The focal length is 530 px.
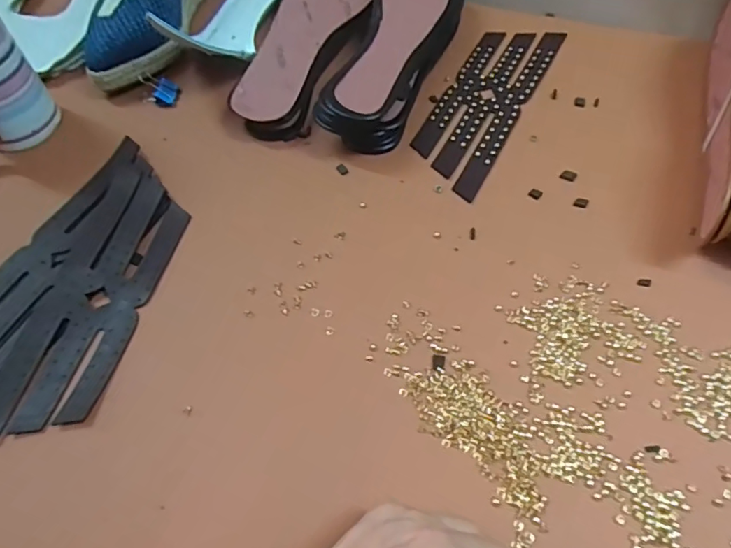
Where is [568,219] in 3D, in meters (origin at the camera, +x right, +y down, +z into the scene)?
(0.151, -0.041, 0.397)

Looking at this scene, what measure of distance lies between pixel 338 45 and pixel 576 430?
0.363m

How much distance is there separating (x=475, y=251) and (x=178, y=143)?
256 mm

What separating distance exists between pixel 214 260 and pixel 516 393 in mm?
223

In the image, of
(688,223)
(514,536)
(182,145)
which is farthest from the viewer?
(182,145)

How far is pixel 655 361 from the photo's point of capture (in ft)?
1.102

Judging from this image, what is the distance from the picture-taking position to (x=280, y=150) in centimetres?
43.9

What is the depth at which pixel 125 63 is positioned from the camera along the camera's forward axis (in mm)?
460

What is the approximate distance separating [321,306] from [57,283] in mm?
184

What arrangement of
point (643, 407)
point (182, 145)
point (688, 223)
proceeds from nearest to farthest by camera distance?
point (643, 407)
point (688, 223)
point (182, 145)

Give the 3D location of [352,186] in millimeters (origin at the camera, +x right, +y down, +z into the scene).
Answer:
(-10, -68, 416)

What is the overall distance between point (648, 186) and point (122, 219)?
398 mm

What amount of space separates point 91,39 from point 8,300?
0.748 feet

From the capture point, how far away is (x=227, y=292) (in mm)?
369

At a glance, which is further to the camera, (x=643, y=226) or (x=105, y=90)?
(x=105, y=90)

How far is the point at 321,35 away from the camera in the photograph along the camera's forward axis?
470mm

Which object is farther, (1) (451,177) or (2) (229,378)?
(1) (451,177)

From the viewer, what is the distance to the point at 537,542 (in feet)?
0.945

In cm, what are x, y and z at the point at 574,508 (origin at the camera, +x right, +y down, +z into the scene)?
(11.6, 13.0, 29.5)

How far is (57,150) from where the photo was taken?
0.438m

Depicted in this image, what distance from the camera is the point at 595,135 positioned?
43.6cm

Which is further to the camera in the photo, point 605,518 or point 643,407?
point 643,407

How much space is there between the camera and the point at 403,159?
43.0 centimetres
